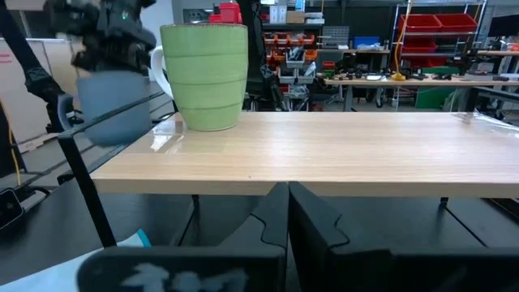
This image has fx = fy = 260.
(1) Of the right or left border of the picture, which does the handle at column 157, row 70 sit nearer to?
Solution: left
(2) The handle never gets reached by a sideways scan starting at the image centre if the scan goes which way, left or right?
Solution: right
